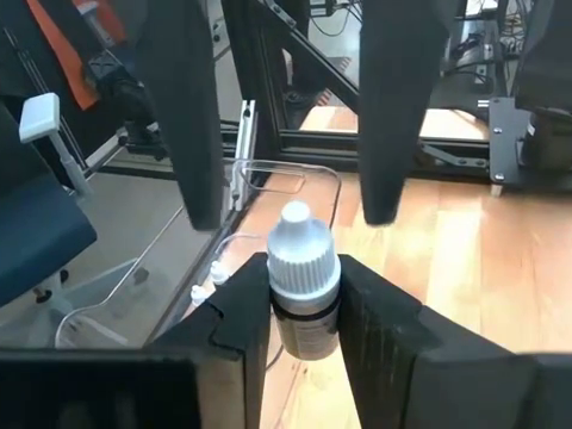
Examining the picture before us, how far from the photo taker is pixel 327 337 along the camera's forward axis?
10.0 centimetres

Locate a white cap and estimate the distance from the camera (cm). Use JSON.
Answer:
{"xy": [299, 253], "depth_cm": 8.6}

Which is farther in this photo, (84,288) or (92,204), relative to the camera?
(92,204)

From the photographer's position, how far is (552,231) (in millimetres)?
423

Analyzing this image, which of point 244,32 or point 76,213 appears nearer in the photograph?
point 244,32

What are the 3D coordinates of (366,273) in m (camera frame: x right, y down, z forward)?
(0.019, 0.014, 0.093)

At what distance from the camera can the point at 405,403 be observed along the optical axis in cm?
6.8

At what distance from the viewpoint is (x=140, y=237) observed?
1778 mm

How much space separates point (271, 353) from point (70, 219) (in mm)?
953

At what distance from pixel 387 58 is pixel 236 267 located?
1.307 feet

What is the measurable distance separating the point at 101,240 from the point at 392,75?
1.95 meters

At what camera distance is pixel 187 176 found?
0.08 meters

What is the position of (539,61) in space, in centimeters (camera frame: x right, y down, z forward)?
(24.7, -15.0, 38.6)

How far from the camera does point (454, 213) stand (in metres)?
0.47

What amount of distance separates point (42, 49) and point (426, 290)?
2349 mm

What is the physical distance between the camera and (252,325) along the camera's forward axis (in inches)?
2.64

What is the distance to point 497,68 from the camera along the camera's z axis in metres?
2.26

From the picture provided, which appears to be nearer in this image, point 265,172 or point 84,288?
point 265,172
